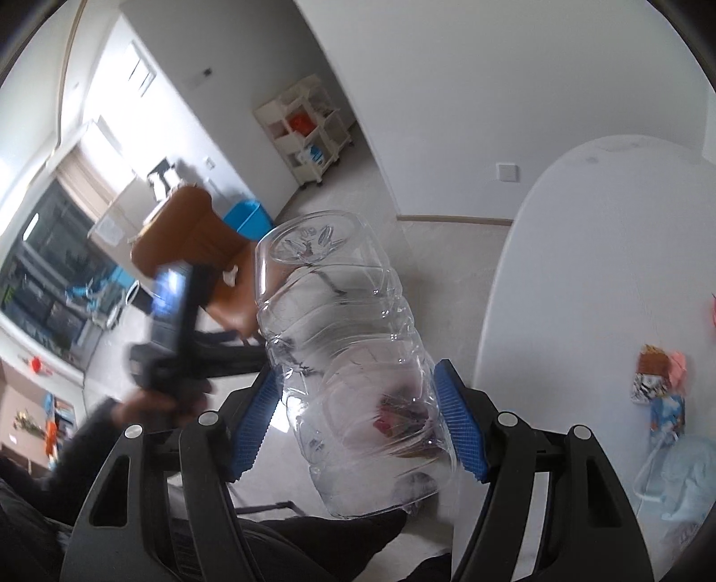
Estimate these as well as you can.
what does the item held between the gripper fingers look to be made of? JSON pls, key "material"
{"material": "clear plastic"}
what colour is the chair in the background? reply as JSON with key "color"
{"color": "brown"}
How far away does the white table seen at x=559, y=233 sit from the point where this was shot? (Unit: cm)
30.2
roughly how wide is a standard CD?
A standard CD is 12 cm in diameter.
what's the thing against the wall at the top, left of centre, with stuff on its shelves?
a white shelf cart
